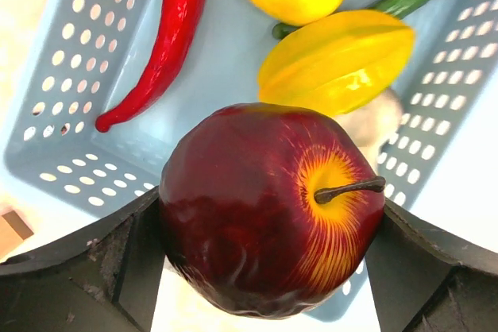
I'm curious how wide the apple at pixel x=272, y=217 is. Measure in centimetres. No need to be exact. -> 7
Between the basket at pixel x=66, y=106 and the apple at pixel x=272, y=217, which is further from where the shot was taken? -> basket
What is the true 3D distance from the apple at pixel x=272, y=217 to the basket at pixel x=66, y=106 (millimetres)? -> 175
